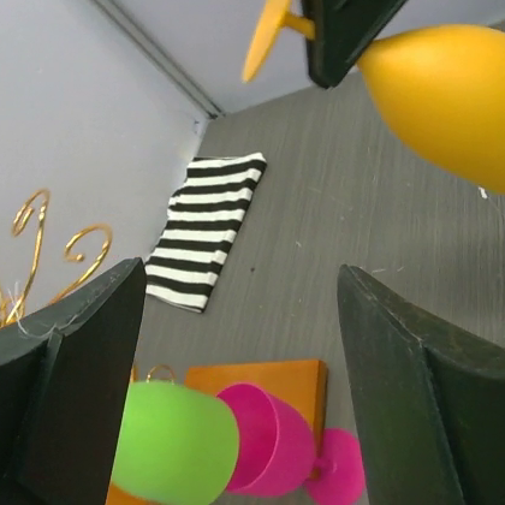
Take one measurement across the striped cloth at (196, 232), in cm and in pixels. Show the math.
Actual size ~ 27.9 cm
Edge pixels: (167, 301), (229, 157)
Size in the image = sqrt((229 - 167)**2 + (301 - 157)**2) = 157 px
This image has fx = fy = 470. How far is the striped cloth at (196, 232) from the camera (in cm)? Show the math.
Distance = focal length * actual size / size in the image = 470 * 27.9 / 157 = 83.5 cm
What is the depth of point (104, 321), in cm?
10.7
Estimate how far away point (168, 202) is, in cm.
93.2
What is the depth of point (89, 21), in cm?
84.2
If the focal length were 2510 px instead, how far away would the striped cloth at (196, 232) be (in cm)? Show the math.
Distance = focal length * actual size / size in the image = 2510 * 27.9 / 157 = 446.0 cm
